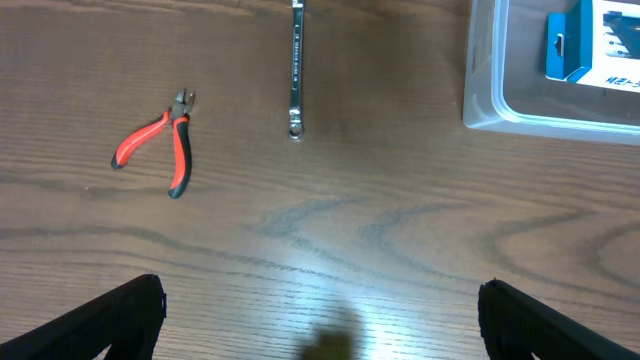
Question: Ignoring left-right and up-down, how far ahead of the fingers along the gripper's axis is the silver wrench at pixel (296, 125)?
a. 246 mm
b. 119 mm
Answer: a

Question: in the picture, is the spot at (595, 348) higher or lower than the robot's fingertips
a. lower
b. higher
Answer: a

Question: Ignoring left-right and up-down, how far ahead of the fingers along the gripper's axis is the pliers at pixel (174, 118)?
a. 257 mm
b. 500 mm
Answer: a

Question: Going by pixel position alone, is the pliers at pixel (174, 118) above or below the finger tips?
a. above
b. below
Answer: a

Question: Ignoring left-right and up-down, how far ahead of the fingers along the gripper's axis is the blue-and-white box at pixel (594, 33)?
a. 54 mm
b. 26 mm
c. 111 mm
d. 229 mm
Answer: d

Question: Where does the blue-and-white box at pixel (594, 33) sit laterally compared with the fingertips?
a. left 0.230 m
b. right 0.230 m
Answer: b

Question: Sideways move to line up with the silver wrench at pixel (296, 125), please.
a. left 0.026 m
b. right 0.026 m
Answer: a

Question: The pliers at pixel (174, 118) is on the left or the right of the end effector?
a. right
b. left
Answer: b

